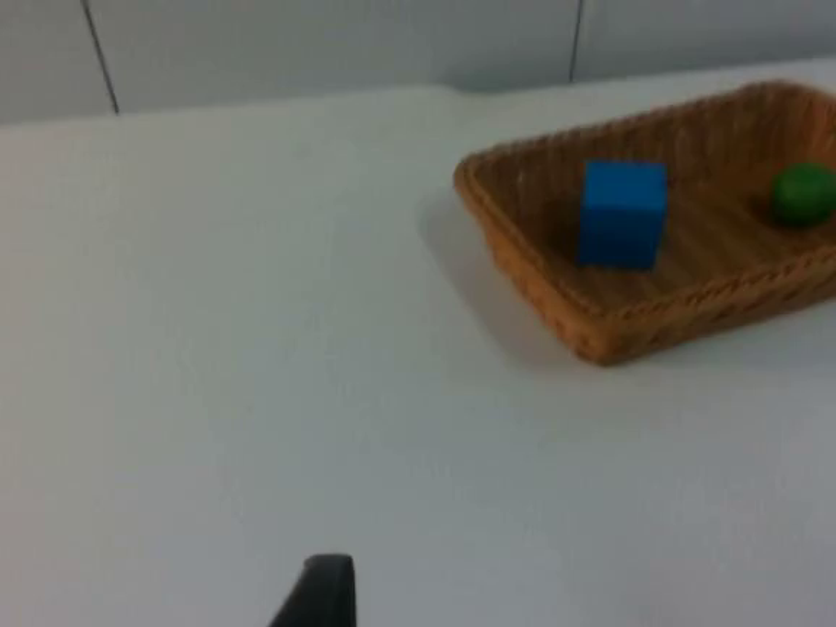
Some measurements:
Operator: Not the length, the width: how wide is the blue cube, in inches?
Robot: approximately 2.0 inches
